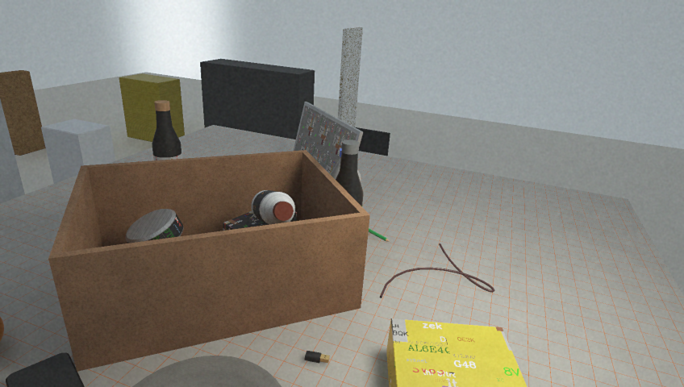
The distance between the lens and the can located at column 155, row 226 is 0.686 metres.
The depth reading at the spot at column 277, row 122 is 2.808 metres.
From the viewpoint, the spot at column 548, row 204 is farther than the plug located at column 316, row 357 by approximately 0.545 metres.
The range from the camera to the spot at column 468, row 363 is 0.529 metres.
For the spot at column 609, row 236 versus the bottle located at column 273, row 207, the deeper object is the spot at column 609, row 236.
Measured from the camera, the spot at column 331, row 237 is 0.622 metres away.
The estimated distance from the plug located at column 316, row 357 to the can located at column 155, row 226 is 0.327 metres.
